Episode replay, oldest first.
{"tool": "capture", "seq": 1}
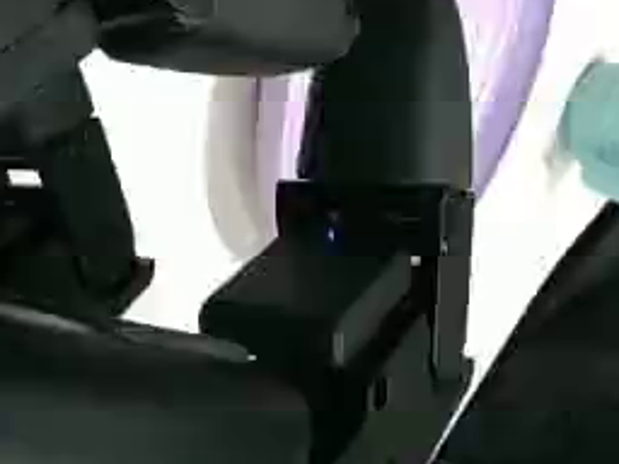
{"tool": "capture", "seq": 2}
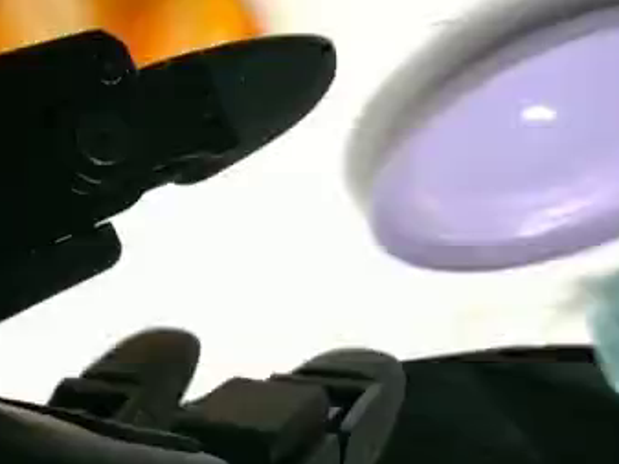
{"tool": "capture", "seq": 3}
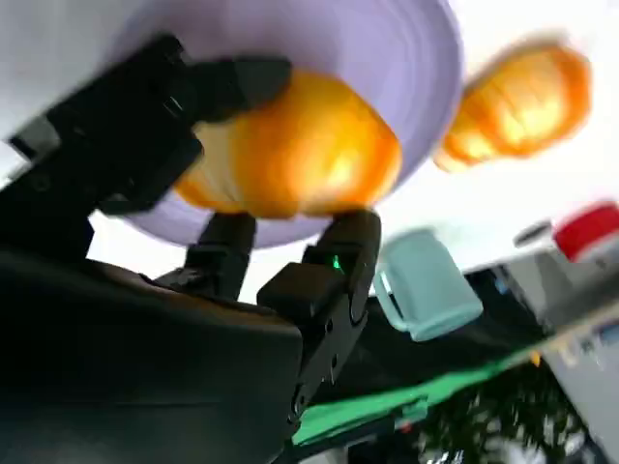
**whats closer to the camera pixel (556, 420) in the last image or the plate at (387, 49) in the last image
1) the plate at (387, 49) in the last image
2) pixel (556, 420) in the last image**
1) the plate at (387, 49) in the last image

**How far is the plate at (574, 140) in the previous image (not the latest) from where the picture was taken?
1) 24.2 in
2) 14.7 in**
2) 14.7 in

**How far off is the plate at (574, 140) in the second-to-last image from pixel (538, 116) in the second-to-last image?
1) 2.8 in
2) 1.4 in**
2) 1.4 in

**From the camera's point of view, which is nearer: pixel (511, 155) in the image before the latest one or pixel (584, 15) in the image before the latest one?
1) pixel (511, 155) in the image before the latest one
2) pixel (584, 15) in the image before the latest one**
2) pixel (584, 15) in the image before the latest one

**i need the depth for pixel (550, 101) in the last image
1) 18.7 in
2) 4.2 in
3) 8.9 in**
3) 8.9 in

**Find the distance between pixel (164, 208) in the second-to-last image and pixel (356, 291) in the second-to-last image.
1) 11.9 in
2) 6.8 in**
2) 6.8 in

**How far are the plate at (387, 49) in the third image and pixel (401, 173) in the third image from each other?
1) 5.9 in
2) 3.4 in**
2) 3.4 in

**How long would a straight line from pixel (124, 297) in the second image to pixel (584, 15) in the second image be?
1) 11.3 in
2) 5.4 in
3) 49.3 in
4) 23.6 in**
1) 11.3 in

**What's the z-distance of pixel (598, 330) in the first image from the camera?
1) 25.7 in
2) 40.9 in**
2) 40.9 in

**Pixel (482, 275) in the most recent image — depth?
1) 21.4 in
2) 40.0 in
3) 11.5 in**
2) 40.0 in

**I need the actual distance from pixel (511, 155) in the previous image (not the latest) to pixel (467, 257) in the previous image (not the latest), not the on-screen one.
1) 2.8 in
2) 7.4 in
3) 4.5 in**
1) 2.8 in

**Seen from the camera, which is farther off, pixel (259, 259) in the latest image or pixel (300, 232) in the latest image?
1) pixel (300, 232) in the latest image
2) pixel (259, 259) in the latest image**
2) pixel (259, 259) in the latest image

